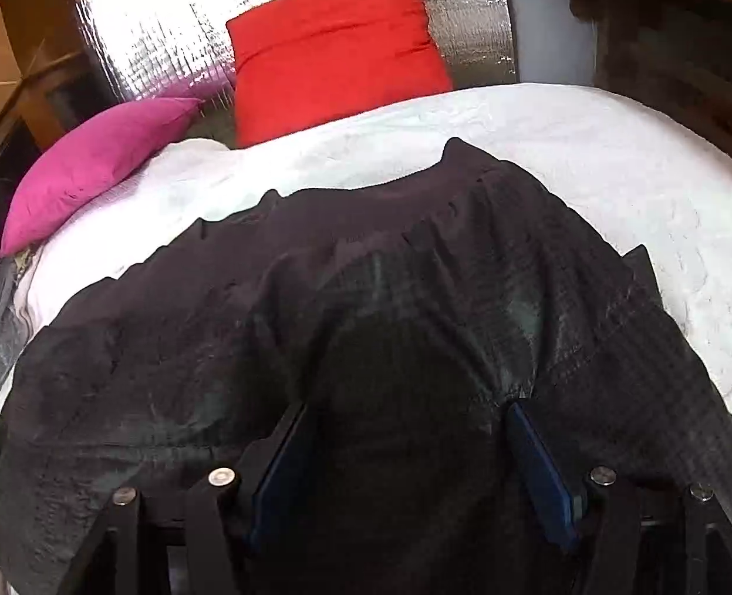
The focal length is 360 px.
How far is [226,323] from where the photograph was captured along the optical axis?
5.80 inches

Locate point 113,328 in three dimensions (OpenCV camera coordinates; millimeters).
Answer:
(-155, 17, 181)

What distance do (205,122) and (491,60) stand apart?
68.3 centimetres

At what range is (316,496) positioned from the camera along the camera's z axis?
101mm

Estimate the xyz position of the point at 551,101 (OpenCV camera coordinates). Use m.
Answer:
(0.222, -0.247, 0.356)

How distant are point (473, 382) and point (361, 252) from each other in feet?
0.21

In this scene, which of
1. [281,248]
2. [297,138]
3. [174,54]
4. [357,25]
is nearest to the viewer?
[281,248]

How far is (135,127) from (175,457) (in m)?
0.57

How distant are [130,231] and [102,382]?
0.35 m

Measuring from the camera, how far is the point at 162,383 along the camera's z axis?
0.454ft

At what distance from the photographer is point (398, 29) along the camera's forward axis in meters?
0.50

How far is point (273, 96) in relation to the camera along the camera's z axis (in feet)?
1.82

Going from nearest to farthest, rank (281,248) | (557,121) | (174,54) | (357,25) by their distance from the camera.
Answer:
(281,248) < (557,121) < (357,25) < (174,54)

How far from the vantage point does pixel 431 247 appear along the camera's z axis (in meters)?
0.14

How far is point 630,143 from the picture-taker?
24.7 centimetres

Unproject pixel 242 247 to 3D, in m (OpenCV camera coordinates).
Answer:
(-0.076, -0.030, 0.210)

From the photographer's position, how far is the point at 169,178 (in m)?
0.45

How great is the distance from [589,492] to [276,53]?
74.6 centimetres

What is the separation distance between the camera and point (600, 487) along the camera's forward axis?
59 mm

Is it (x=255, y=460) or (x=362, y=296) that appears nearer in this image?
(x=255, y=460)

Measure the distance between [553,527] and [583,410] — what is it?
0.151 ft

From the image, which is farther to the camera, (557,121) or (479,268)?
(557,121)

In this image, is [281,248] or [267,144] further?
[267,144]
